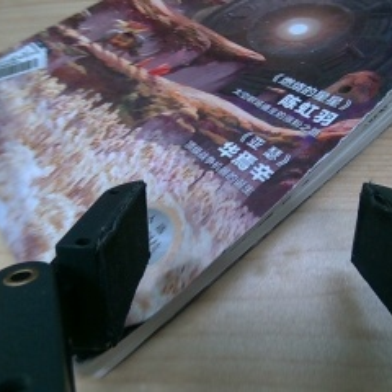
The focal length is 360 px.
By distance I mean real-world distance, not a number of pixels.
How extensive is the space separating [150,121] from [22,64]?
0.095 m

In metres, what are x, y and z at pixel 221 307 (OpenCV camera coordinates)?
(0.008, 0.036, 0.114)

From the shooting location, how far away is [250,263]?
0.120 metres

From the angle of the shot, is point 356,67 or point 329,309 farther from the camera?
point 356,67

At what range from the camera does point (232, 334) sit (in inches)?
4.29

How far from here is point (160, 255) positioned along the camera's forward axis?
0.116 m

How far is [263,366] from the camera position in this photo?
102 mm

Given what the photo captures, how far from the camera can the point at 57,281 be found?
0.069 metres

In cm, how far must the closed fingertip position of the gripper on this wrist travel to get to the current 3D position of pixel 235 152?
3.0

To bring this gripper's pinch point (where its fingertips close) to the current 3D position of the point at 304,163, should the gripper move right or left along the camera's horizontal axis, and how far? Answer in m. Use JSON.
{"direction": "right", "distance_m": 0.020}

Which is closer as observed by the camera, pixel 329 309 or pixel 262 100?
pixel 329 309

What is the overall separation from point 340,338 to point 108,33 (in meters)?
0.188

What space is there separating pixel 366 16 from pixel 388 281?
137 mm

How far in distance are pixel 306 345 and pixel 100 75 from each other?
15.1cm

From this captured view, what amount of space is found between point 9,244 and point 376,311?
126 mm

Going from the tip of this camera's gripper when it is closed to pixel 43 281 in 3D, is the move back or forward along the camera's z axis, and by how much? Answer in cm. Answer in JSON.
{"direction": "back", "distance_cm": 4.6}

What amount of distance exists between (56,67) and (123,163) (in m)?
0.084

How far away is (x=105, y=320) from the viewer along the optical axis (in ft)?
0.236

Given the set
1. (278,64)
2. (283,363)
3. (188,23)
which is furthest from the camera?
(188,23)

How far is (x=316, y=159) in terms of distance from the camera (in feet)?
0.392

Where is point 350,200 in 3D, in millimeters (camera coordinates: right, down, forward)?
(56, 2, 125)

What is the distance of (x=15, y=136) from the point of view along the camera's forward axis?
6.50 inches

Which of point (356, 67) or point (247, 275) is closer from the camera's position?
point (247, 275)

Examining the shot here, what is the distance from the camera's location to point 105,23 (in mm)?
206

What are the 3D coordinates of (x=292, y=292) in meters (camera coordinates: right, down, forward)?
(0.031, 0.031, 0.112)

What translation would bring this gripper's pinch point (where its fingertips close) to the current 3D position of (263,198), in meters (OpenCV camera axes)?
(0.005, -0.006, 0.005)

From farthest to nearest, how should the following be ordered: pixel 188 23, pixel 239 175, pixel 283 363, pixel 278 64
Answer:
pixel 188 23 → pixel 278 64 → pixel 239 175 → pixel 283 363
